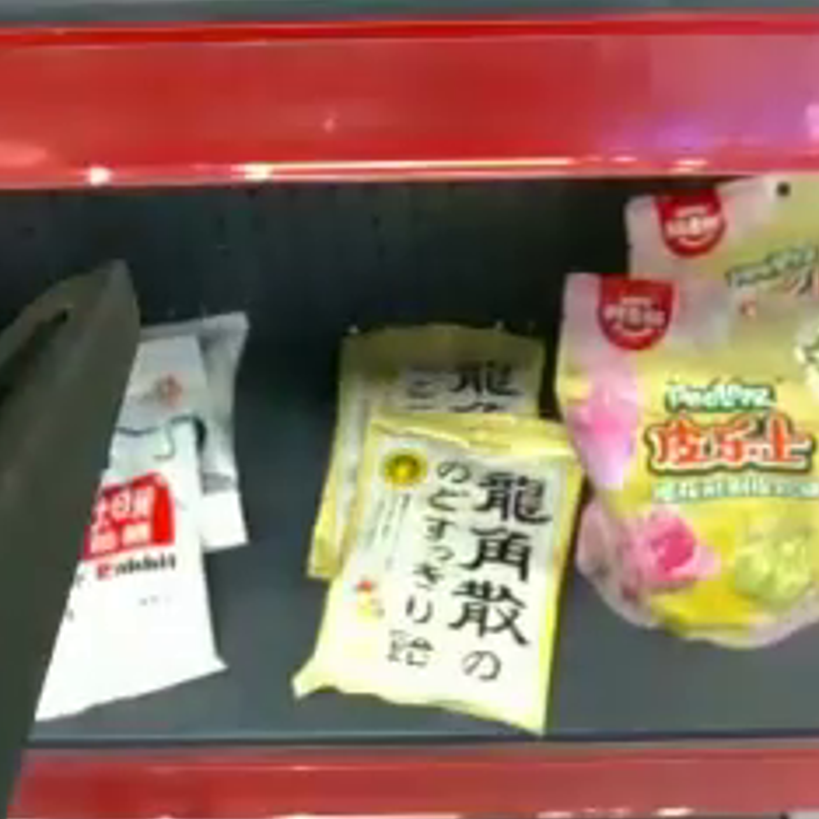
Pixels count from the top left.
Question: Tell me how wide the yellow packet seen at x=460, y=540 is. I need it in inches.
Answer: 4.6 in.

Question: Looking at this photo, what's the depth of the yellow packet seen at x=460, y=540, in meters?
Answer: 0.649 m.

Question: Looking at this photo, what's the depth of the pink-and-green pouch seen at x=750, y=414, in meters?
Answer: 0.547 m.

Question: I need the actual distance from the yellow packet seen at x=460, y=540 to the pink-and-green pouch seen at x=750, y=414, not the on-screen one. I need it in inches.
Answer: 7.4 in.

